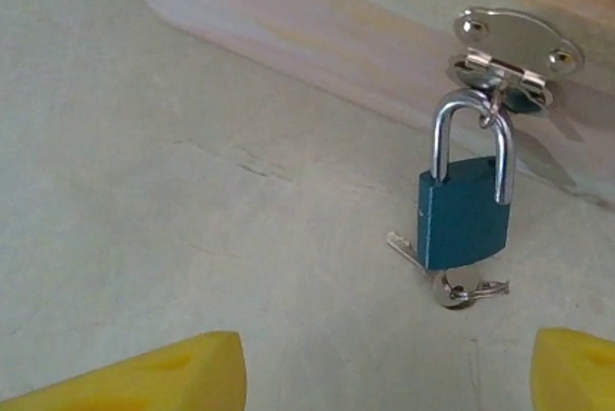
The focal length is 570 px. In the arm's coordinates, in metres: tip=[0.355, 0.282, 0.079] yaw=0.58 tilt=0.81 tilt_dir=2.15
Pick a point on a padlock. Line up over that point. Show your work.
Padlock: pixel (463, 214)
Spot straight below the gripper: (386, 358)
Gap right in the image ≈ 0.019 m
Gap up in the image ≈ 0.033 m
Image right, in the arm's axes = (cos(yaw), sin(yaw)) = (cos(0.58), sin(0.58)) = (0.836, 0.548)
Image up, in the arm's axes = (-sin(yaw), cos(yaw)) = (-0.548, 0.836)
Move = gap right × image right + gap up × image up = 0.019 × (0.836, 0.548) + 0.033 × (-0.548, 0.836) = (-0.002, 0.038) m
Goal = tip + move = (0.355, 0.282) + (-0.002, 0.038) = (0.353, 0.320) m
Distance to move = √((-0.002)² + 0.038²) = 0.038 m
Lined up before the move (within 0.02 m)? 0.038 ≥ 0.02, so no
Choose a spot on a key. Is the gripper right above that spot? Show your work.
Key: pixel (455, 289)
Spot straight below the gripper: (386, 358)
Gap right in the image ≈ 0.020 m
Gap up in the image ≈ 0.018 m
Image right, in the arm's axes = (cos(yaw), sin(yaw)) = (cos(0.58), sin(0.58)) = (0.836, 0.548)
Image up, in the arm's axes = (-sin(yaw), cos(yaw)) = (-0.548, 0.836)
Move = gap right × image right + gap up × image up = 0.020 × (0.836, 0.548) + 0.018 × (-0.548, 0.836) = (0.007, 0.026) m
Goal = tip + move = (0.355, 0.282) + (0.007, 0.026) = (0.362, 0.308) m
Distance to move = √(0.007² + 0.026²) = 0.027 m
Lined up (within 0.02 m)? 0.027 ≥ 0.02, so no
